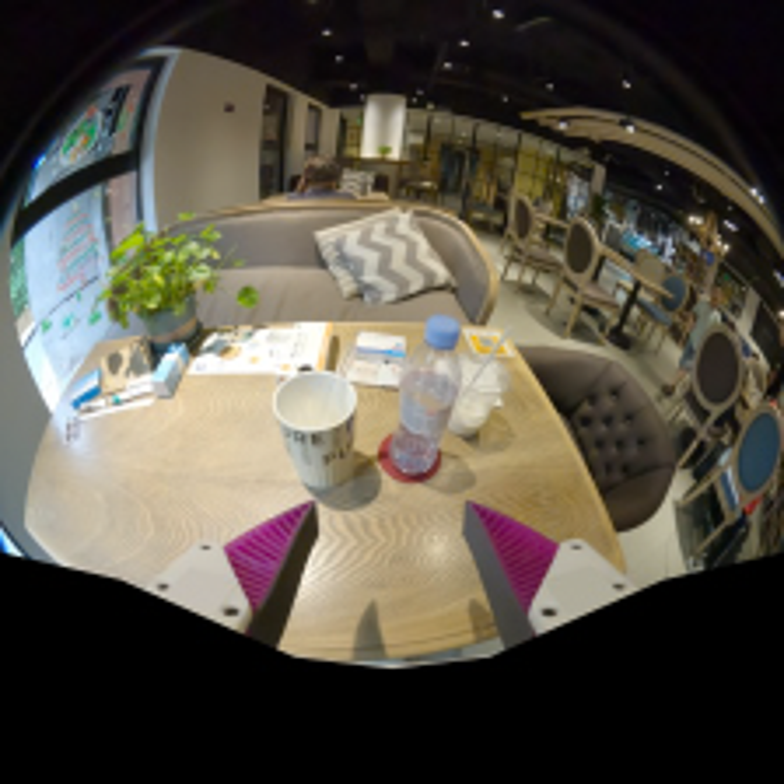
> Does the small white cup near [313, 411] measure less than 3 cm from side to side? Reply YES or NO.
NO
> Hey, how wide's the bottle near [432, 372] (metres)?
around 0.049 m
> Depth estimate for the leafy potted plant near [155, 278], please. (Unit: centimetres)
around 39.5 cm
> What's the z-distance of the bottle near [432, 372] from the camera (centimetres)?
around 26.7 cm
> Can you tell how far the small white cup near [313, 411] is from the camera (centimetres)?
around 36.1 cm
